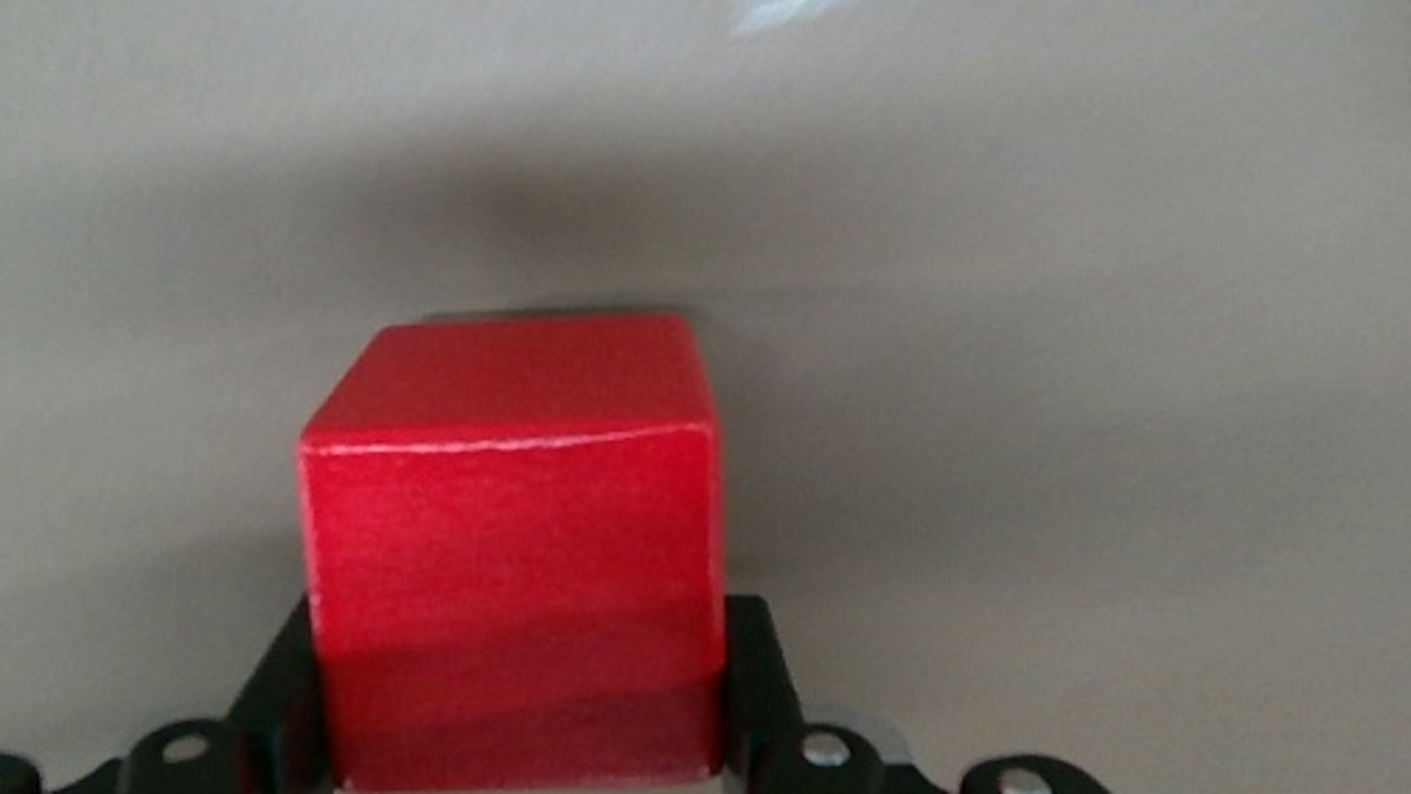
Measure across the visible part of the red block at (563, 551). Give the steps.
Real size ≈ 5.0 cm
Edge pixels: (308, 561), (720, 546)
Apparent size = √((720 − 308)² + (561 − 546)²) = 412 px
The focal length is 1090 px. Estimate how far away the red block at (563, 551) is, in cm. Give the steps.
Depth = focal length × real size ÷ apparent size = 1090 × 5.0 ÷ 412 = 13.2 cm
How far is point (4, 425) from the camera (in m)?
0.182
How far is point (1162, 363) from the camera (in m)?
0.181
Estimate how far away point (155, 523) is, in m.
0.185
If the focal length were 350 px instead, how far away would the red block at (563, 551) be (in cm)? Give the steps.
Depth = focal length × real size ÷ apparent size = 350 × 5.0 ÷ 412 = 4.2 cm
